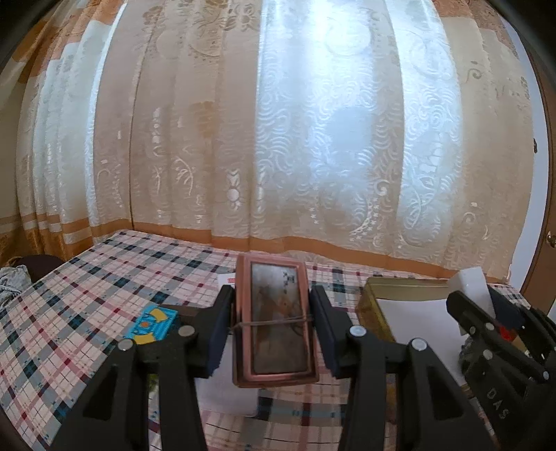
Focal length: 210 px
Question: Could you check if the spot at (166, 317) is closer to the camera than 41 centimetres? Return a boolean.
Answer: true

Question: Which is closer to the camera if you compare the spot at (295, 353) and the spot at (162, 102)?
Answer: the spot at (295, 353)

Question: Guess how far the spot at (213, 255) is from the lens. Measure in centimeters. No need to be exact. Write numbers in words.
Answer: forty centimetres

